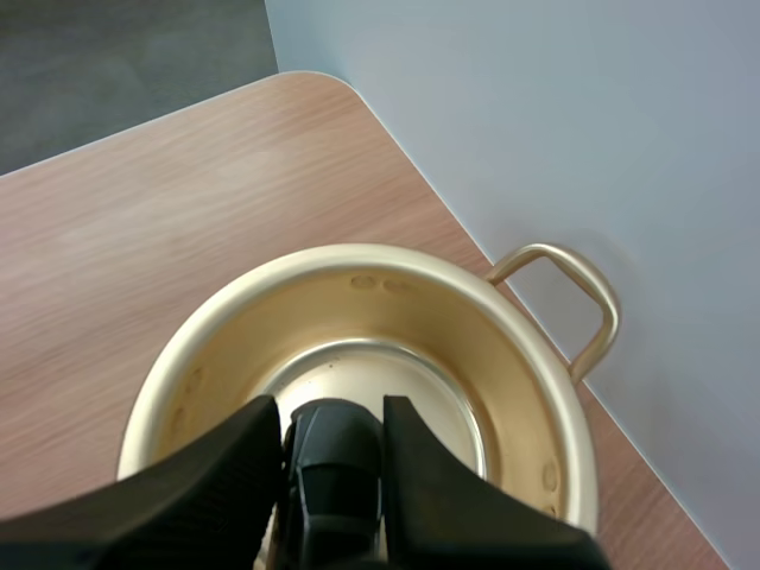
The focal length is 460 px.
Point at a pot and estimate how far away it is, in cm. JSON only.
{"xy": [360, 323], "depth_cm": 23.0}
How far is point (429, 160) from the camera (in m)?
0.286
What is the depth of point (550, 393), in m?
0.169
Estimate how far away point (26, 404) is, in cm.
23.0
